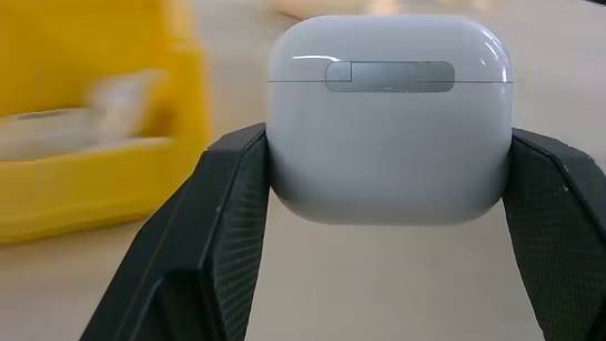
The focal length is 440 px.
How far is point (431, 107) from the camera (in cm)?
8.8
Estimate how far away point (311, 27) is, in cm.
9.2
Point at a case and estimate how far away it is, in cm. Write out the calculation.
Pixel: (390, 117)
Edge pixels: (266, 119), (511, 119)
Size in pixels = 511 - 266 = 245 px
Real size ≈ 5.1 cm
Distance = focal length * real size / size in pixels = 440 * 5.1 / 245 = 9.2 cm
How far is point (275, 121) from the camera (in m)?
0.092
